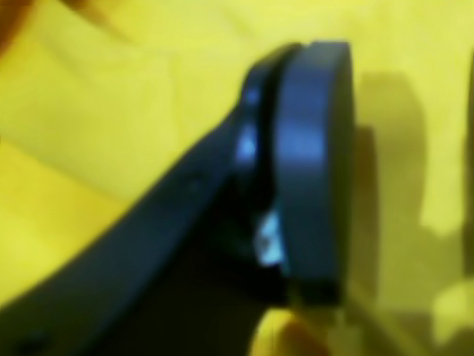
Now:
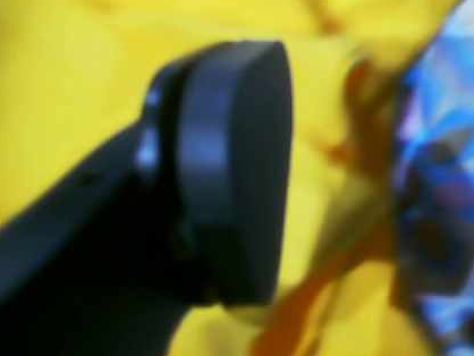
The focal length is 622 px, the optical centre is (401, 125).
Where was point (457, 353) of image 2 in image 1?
out of view
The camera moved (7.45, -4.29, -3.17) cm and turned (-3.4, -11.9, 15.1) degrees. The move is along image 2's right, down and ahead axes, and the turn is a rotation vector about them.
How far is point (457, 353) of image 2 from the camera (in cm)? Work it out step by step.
Same point in image 1: out of view, so can't triangulate
Depth by eye: about 19.3 cm
